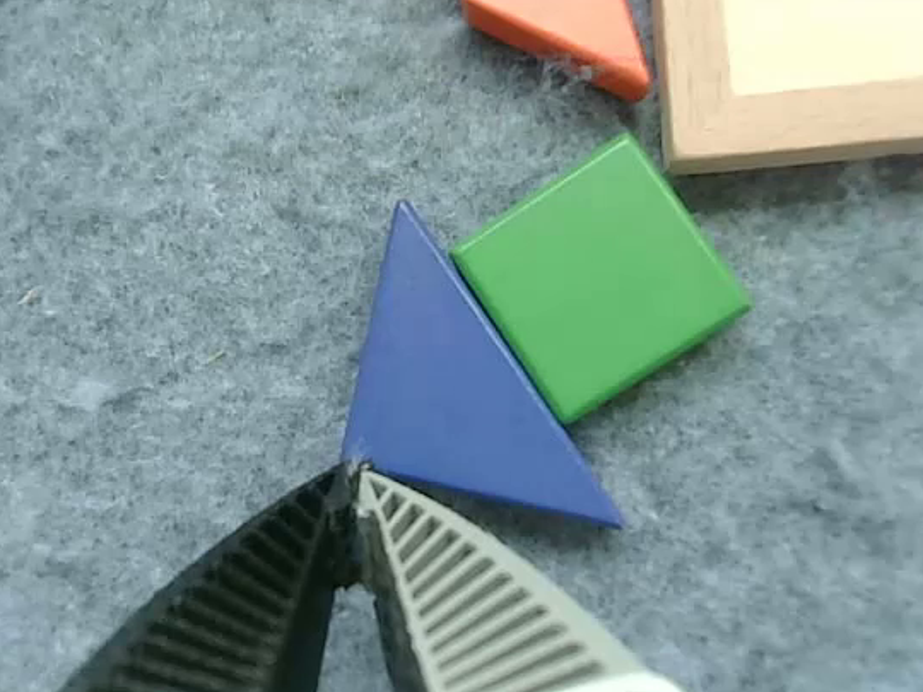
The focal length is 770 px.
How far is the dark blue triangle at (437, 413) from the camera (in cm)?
12.9
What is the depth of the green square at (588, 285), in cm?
12.2
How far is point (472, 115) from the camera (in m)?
0.14
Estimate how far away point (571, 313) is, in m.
0.12
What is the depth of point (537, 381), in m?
0.12
